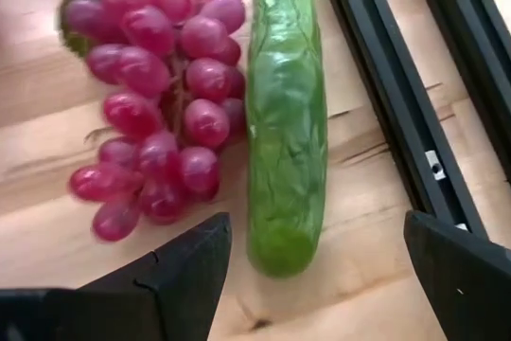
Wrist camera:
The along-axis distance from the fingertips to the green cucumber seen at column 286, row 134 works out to 28 millimeters.
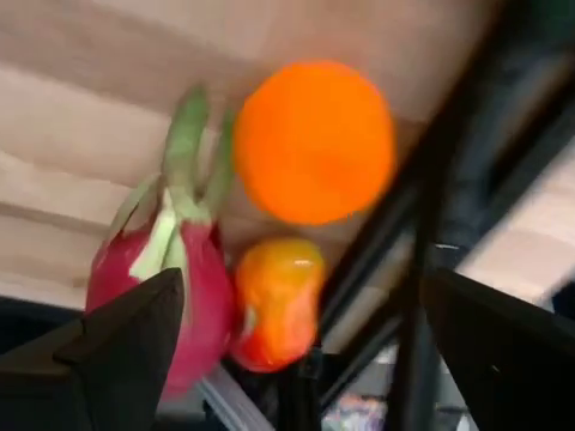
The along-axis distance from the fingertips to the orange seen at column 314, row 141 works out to 79 millimeters.
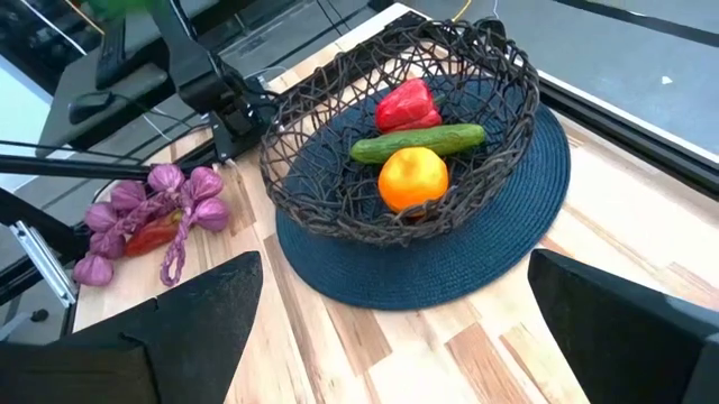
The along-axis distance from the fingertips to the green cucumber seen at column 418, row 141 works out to 336 millimeters.
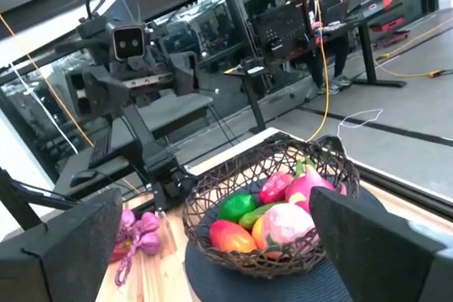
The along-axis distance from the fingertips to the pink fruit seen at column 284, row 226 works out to 210 millimeters.
